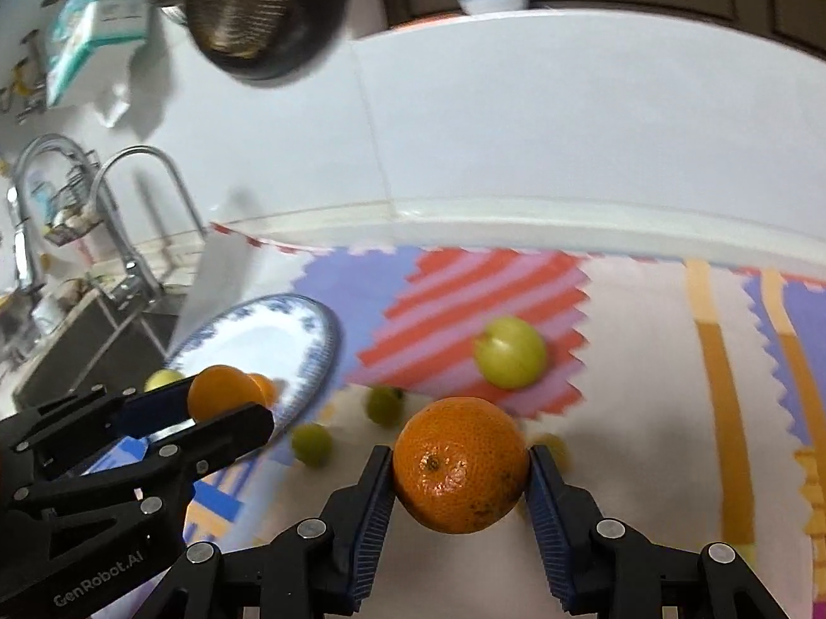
[request] Does a push to the left in the image carry the green fruit located at x=511, y=356 toward or away from the yellow-green fruit located at x=385, y=402?
[reply] Toward
[request] Which way should I push the yellow-green fruit located at x=385, y=402 to get it farther from the green fruit located at x=511, y=356: left or right, from the camera's view?
[reply] Left
